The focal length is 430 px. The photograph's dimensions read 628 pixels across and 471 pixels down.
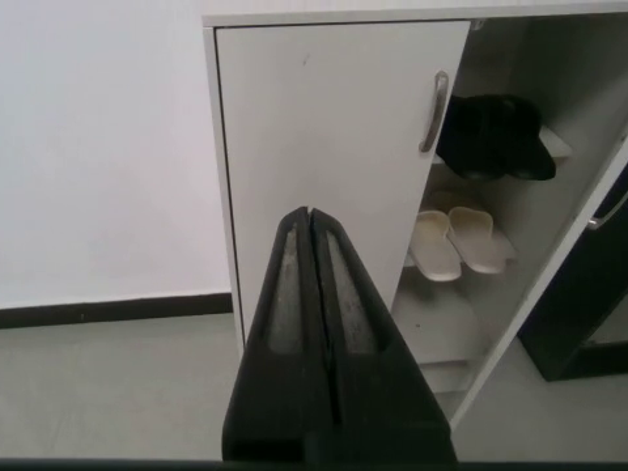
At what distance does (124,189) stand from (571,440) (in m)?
1.192

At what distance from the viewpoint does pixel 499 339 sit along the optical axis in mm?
958

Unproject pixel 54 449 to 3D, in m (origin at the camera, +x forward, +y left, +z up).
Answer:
(0.870, 0.565, -0.466)

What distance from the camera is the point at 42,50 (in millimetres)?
692

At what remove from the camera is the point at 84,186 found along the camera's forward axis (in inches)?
34.30

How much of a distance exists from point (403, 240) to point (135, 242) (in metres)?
0.642

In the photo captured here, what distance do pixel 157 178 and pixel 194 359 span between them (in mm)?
488

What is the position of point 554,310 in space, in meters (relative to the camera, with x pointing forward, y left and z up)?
(1.094, -0.579, -0.183)

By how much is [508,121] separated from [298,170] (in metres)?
0.401

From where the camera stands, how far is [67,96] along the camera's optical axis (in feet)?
2.455

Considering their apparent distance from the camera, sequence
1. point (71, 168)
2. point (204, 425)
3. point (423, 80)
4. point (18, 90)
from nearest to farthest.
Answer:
point (423, 80)
point (18, 90)
point (71, 168)
point (204, 425)

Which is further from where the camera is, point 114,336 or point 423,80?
point 114,336

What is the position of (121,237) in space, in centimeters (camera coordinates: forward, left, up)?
(97.4, 45.8, -0.4)

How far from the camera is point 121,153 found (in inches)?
32.99

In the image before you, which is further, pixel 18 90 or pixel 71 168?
pixel 71 168

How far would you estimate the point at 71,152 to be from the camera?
32.16 inches

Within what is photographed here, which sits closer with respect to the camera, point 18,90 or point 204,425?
point 18,90

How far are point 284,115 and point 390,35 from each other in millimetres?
143

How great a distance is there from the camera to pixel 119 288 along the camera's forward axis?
1082 millimetres

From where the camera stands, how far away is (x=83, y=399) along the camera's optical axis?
38.97 inches

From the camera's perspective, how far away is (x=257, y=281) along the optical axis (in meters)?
0.687

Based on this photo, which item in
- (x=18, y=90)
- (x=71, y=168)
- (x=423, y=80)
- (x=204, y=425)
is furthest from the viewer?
(x=204, y=425)

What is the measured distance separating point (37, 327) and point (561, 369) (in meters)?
1.377
